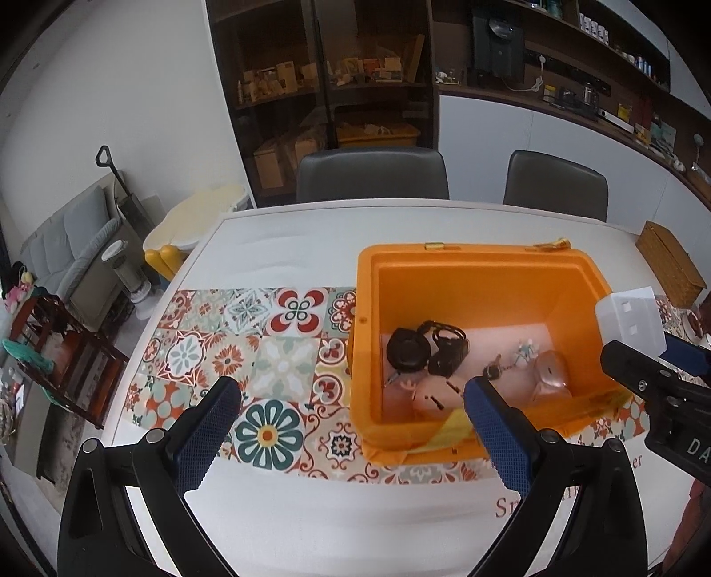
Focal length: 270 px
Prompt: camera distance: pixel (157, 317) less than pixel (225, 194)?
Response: yes

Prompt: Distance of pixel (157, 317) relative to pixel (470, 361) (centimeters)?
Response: 56.0 centimetres

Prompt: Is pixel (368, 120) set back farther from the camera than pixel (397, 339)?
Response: yes

